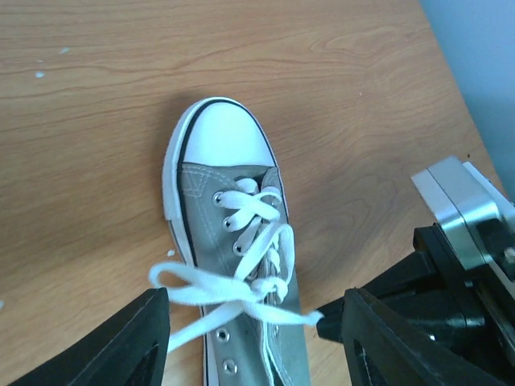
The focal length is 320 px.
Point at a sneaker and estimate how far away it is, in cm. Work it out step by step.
Location: (226, 211)
Edges: (150, 269), (292, 232)
Size in pixels = √((292 - 150)² + (269 - 232)²) = 147 px
Real size ≈ 9.3 cm
Depth = focal length · real size / size in pixels = 320 · 9.3 / 147 = 20.2 cm
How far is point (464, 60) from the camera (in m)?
0.558
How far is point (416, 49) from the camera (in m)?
0.482
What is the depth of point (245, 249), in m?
0.190
